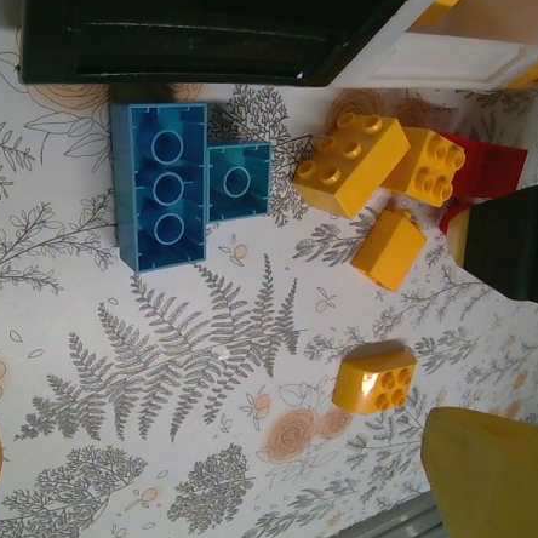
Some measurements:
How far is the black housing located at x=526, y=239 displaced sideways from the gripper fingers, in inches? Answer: To line the gripper up with the black housing located at x=526, y=239, it needs to move 6.4 inches to the right.
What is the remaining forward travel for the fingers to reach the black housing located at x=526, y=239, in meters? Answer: The black housing located at x=526, y=239 lies ahead of the gripper tips, along the gripper axis, by 0.150 meters.
